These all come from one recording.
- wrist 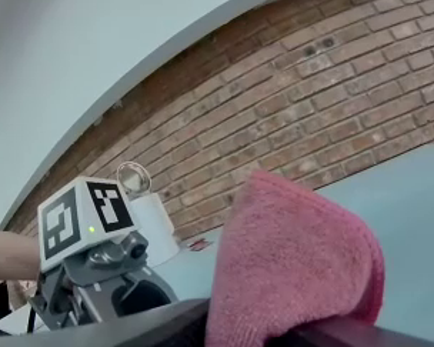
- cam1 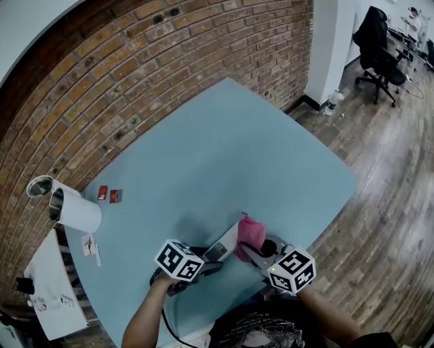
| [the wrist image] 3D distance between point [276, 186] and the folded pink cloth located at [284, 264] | 0.034 m. |
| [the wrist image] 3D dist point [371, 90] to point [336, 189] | 0.351 m. |
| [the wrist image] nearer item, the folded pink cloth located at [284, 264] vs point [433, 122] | The folded pink cloth located at [284, 264]. |
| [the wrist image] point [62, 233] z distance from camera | 0.168 m. |
